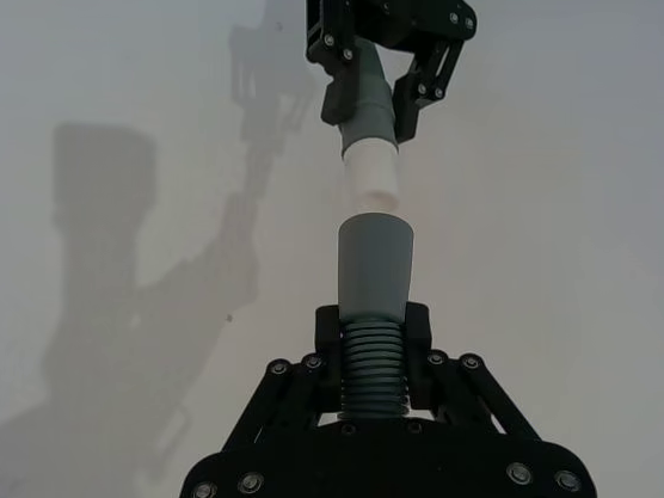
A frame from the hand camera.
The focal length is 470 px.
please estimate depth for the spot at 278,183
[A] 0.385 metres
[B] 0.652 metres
A
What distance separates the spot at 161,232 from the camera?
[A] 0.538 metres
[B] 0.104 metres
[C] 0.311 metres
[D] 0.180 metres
C
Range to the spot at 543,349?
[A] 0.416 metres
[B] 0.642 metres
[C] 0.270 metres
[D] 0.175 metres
A
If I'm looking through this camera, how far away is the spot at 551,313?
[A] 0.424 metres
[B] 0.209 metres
A
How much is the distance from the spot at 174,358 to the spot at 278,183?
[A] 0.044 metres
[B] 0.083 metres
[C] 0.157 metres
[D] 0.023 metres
C
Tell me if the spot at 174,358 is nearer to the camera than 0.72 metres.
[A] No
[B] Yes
B
